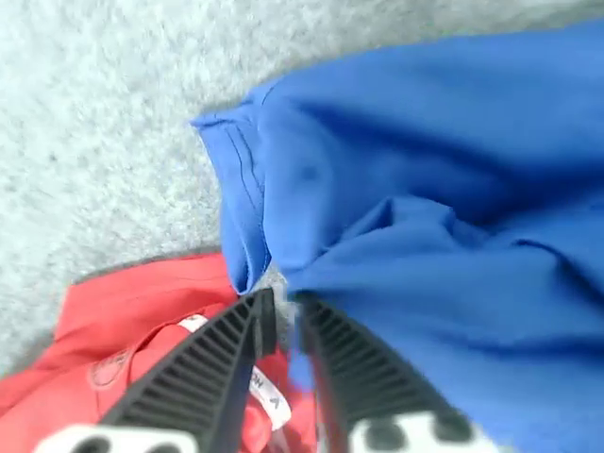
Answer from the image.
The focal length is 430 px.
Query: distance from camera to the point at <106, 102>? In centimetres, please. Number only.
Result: 23.3
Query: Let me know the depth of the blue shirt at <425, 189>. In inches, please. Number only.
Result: 6.9
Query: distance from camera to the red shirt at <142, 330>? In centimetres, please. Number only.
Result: 22.3
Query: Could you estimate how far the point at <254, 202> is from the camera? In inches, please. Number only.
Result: 7.4
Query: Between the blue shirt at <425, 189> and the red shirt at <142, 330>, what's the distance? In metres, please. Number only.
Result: 0.158
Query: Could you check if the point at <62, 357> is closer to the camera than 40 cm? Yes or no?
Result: Yes.
